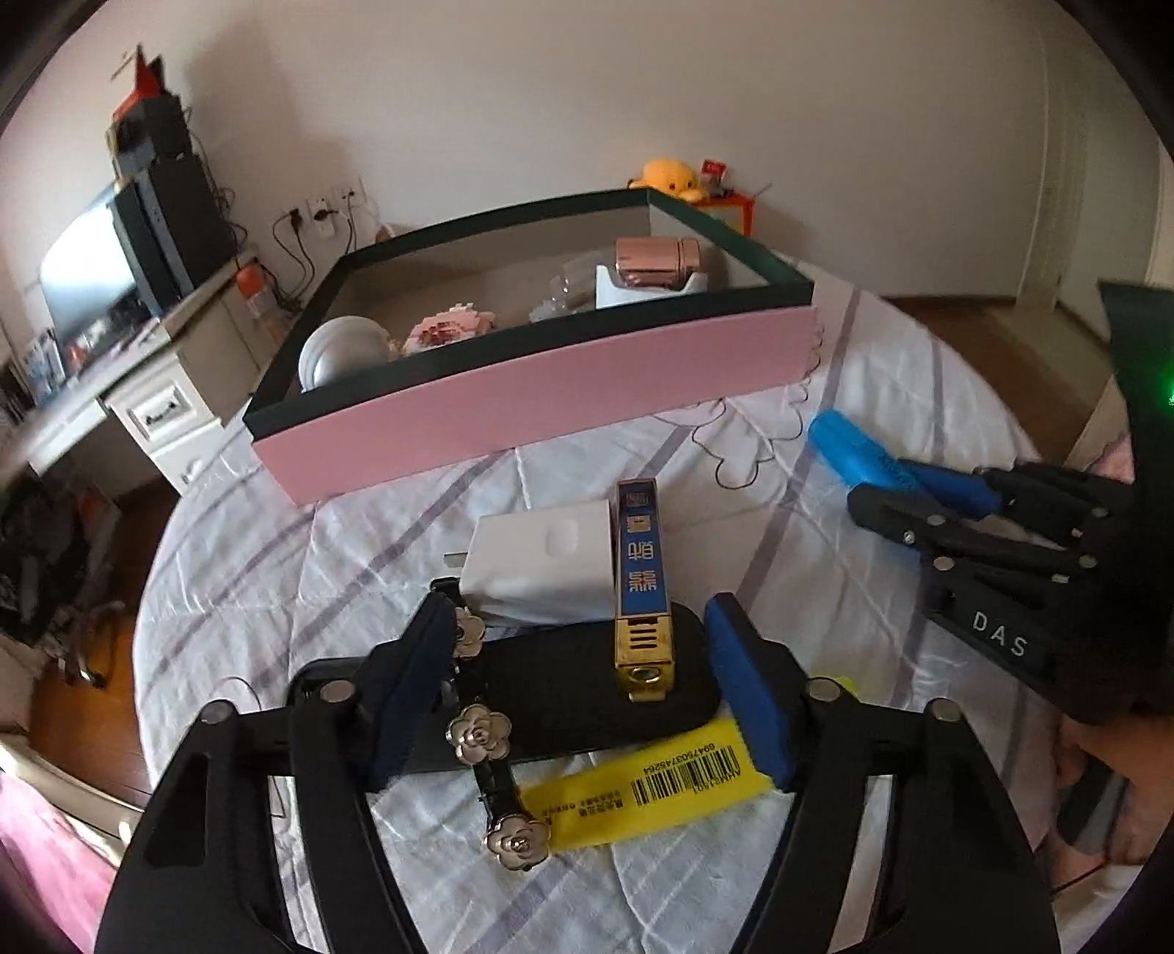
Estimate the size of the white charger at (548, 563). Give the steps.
Real size ≈ 4.7 cm
Edges: (463, 569), (612, 560)
Size in the image = √((612 − 463)² + (569 − 560)²) = 149 px
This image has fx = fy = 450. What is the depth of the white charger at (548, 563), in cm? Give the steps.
Distance from the camera = focal length × real size / size in the image = 450 × 4.7 / 149 = 14.2 cm
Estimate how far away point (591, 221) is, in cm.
34.3
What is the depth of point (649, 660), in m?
0.10
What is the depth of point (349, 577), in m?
0.17
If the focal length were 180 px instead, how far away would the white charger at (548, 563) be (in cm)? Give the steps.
Distance from the camera = focal length × real size / size in the image = 180 × 4.7 / 149 = 5.7 cm
